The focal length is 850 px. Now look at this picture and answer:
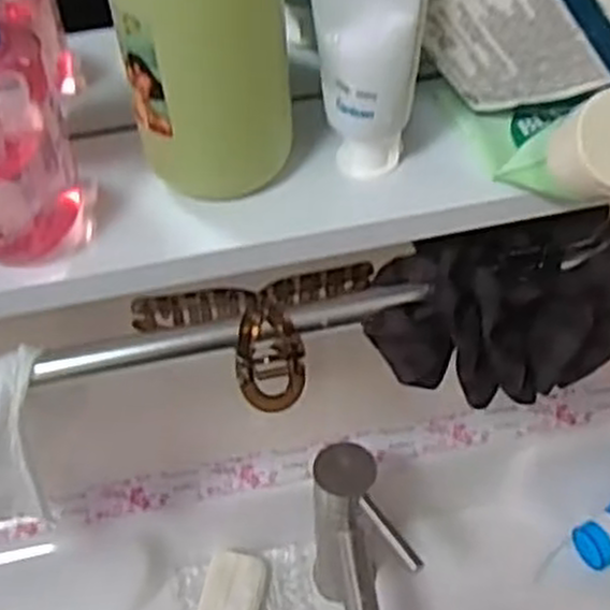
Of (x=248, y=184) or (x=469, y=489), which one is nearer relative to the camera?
(x=248, y=184)

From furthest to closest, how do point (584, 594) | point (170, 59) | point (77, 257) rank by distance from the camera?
point (584, 594), point (77, 257), point (170, 59)

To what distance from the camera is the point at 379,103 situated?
1.200ft

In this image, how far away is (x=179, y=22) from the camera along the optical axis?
0.331 meters

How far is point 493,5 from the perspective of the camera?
34.6 cm

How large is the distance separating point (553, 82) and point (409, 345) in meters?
0.145

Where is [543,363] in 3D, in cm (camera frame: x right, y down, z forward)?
(12.0, 2.9, 43.2)

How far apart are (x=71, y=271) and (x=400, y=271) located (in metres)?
0.171

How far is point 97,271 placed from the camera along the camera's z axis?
372 mm

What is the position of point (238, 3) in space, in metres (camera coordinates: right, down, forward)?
(-0.026, -0.120, 0.340)

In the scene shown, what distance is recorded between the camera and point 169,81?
1.127ft

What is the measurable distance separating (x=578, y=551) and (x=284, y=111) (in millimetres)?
503

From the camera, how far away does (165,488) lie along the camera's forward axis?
68.7 centimetres

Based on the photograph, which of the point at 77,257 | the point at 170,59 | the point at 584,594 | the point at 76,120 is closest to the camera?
the point at 170,59

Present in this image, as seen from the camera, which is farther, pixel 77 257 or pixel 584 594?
pixel 584 594

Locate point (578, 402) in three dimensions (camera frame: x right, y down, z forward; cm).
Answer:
(23.1, 8.2, 72.7)

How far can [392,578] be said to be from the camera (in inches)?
28.50

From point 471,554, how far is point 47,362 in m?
0.452

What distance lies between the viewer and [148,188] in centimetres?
40.5

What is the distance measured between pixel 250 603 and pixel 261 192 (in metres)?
0.417

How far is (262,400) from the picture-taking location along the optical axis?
42.9cm

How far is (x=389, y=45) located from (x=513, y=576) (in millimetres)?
526

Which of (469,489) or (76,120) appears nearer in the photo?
(76,120)
